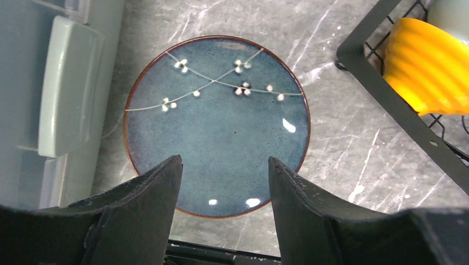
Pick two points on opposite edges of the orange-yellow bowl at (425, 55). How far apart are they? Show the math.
Real span ≈ 8.7 cm
Opposite edges: (426, 22), (426, 114)
Span in the image = 114 − 22 = 92 px
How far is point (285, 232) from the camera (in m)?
0.098
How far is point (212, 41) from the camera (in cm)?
25.1
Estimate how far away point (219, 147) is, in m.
0.295
